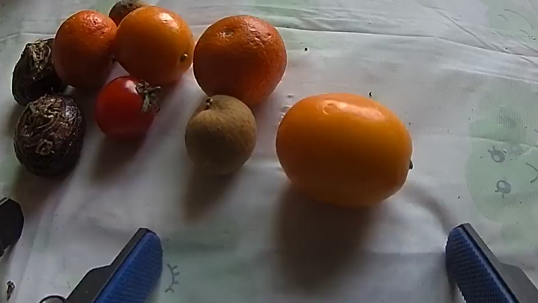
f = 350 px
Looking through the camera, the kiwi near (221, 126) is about 0.120 m away.
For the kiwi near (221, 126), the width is 0.026 m.
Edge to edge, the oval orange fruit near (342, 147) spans 0.043 m.
